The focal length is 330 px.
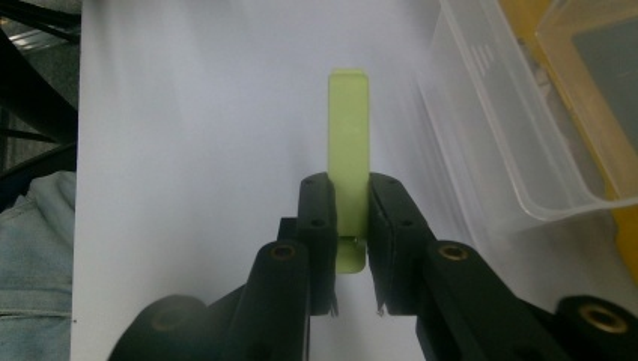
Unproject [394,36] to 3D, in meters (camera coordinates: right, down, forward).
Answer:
(0.055, -0.103, 0.236)

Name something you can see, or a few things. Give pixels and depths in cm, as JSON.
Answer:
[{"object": "small green strip", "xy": [348, 161], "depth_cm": 8.6}]

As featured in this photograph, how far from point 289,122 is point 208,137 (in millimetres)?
58

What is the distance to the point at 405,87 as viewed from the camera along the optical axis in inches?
8.76

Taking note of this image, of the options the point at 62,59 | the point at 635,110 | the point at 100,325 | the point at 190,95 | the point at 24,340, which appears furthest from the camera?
the point at 62,59

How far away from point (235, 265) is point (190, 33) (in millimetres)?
183

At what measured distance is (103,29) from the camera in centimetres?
26.6

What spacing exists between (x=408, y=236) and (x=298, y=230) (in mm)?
24

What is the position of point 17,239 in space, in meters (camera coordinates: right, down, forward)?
(-0.282, 0.056, 0.304)

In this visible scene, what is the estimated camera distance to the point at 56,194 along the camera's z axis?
13.70 inches

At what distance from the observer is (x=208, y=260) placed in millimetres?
201

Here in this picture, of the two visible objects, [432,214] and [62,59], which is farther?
[62,59]

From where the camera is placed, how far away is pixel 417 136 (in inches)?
8.32

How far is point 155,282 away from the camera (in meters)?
0.20

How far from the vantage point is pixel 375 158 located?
0.21 metres

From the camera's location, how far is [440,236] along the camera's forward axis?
192 millimetres

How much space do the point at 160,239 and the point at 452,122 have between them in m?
0.20

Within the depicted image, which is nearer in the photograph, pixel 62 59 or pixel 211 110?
pixel 211 110
